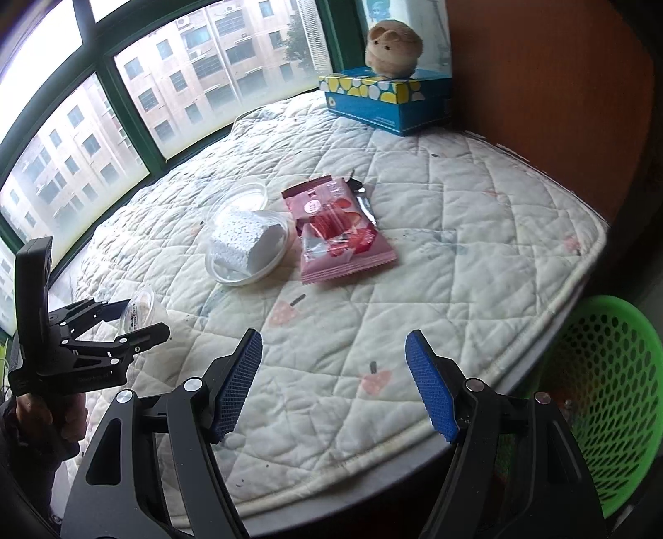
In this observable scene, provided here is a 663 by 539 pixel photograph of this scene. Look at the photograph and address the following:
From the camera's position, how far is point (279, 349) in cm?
18.7

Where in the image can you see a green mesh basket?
(613, 394)

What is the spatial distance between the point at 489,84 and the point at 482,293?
29.6 cm

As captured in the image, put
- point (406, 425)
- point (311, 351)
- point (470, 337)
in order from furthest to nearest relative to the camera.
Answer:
point (311, 351) → point (470, 337) → point (406, 425)

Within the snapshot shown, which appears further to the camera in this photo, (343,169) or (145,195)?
(145,195)

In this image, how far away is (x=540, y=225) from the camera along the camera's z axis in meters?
0.192

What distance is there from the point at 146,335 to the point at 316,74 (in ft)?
2.563

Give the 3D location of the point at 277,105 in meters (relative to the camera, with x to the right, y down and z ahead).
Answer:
(-0.149, -0.427, 0.561)

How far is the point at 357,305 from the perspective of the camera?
0.642 ft

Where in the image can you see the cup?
[141,311]

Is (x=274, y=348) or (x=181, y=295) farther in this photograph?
(x=181, y=295)

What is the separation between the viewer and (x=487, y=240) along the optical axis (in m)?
0.200

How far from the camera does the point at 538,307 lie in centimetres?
15.1

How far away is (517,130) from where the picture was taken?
9.57 inches

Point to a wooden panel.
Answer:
[539, 83]

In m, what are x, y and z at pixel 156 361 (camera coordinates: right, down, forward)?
(-0.183, 0.096, 0.203)

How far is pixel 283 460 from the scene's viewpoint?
13.1 centimetres

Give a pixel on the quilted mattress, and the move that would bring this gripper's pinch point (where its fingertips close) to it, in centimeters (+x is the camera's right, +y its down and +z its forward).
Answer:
(456, 249), offset (10.5, -5.2, 7.4)

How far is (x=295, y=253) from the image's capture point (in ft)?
0.803

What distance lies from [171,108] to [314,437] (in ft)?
2.472

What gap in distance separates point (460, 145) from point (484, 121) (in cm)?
6.4
